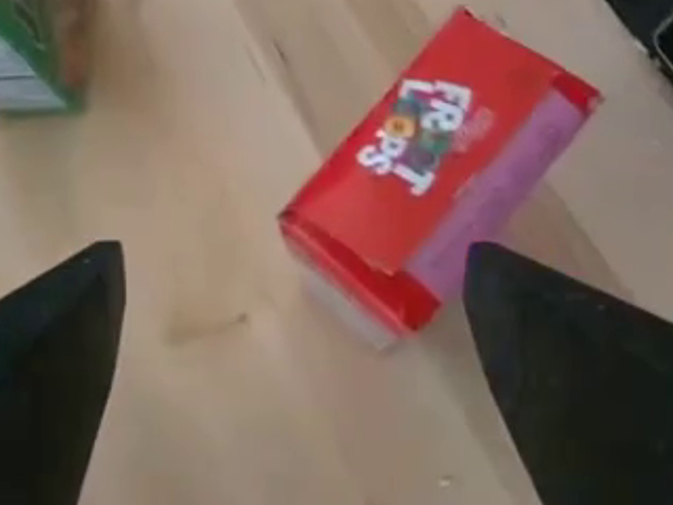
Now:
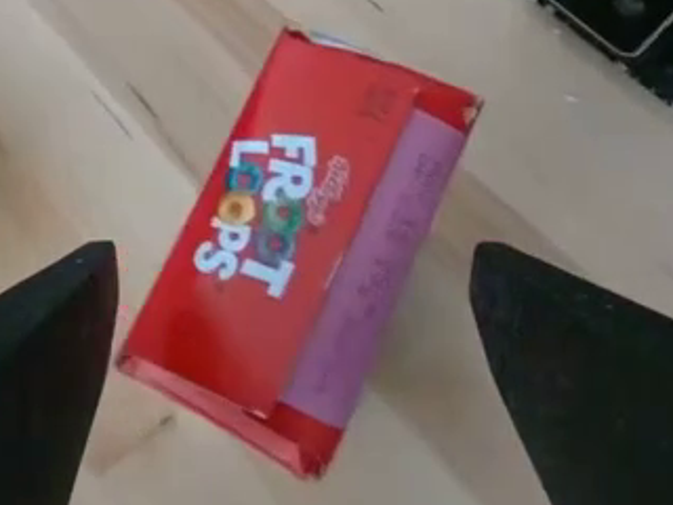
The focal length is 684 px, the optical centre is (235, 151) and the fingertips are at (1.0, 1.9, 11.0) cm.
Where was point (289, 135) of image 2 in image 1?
[450, 84]
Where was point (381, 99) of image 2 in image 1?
[527, 75]
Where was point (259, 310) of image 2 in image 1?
[402, 201]
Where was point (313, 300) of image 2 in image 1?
[444, 203]
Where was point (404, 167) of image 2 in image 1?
[534, 129]
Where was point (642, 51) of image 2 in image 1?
out of view
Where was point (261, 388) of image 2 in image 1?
[391, 255]
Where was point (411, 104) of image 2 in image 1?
[549, 83]
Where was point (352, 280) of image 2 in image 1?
[475, 198]
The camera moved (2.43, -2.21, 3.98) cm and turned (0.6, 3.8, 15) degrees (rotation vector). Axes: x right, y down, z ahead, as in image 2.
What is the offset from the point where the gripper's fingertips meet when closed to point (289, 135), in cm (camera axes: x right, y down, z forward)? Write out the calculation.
Match in image 1: (450, 84)
Lens distortion: small
Corrected for the turn = (450, 84) rotated by (-0.6, -3.8, -15) degrees = (378, 46)
Disparity in x = 378 − 289 = 89 px
Pixels from centre = 378 − 235 = 143 px
Depth = (focal length × move right − pixels from centre × move ahead) ÷ disparity = (684 × 2.43 − 143 × 3.98) ÷ 89 = (1662.12 − 569.14) ÷ 89 = 1092.98 ÷ 89 = 12.3 cm
Right of the camera = (x − centre x) × depth ÷ focal length = (289 − 235) × 12.3 ÷ 684 = 1.0 cm
Down from the camera = (y − centre y) × depth ÷ focal length = (135 − 151) × 12.3 ÷ 684 = -0.3 cm
From the fingertips = (right, down, depth) − fingertips = (1.0, -0.3, 12.3) − (1.0, 1.9, 11.0) = (0.0, -2.2, 1.3) cm
If I closed now, would that point be between the fingertips? no
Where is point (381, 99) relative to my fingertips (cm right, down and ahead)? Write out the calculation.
Match in image 1: (527, 75)
Lens distortion: small
Corrected for the turn = (527, 75) rotated by (-0.6, -3.8, -15) degrees = (447, 19)
Disparity in y = 19 − 99 = -80 px
Pixels from centre = 19 − 151 = -132 px
Depth = (focal length × move down − pixels from centre × move ahead) ÷ disparity = (684 × (-2.21) − (-132) × 3.98) ÷ (-80) = (-1511.64 − (-525.36)) ÷ (-80) = -986.28 ÷ (-80) = 12.3 cm
Right of the camera = (x − centre x) × depth ÷ focal length = (381 − 235) × 12.3 ÷ 684 = 2.6 cm
Down from the camera = (y − centre y) × depth ÷ focal length = (99 − 151) × 12.3 ÷ 684 = -0.9 cm
From the fingertips = (right, down, depth) − fingertips = (2.6, -0.9, 12.3) − (1.0, 1.9, 11.0) = (1.6, -2.8, 1.3) cm
If I closed now, would that point be between the fingertips? no
